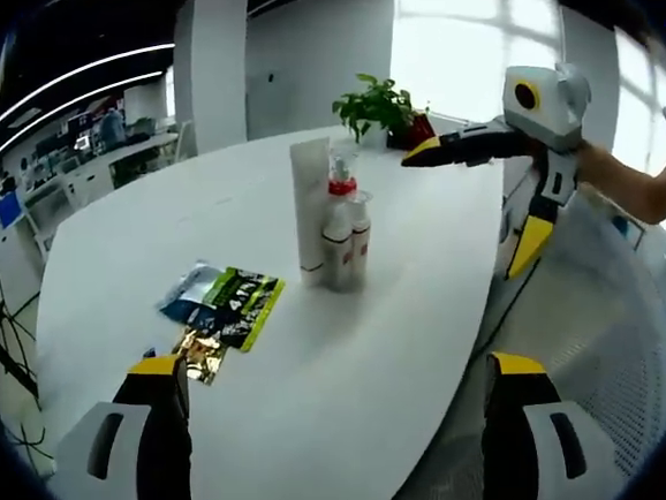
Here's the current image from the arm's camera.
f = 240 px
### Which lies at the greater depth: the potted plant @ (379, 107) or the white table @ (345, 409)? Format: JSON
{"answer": "potted plant"}

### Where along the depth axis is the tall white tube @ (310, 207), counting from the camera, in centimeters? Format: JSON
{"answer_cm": 25.8}

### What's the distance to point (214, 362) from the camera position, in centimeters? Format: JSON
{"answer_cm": 22.4}

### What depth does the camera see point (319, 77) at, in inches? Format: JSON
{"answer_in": 96.5}

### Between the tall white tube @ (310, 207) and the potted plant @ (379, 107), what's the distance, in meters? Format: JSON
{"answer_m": 0.870}

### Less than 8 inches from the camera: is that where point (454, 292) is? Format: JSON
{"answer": false}

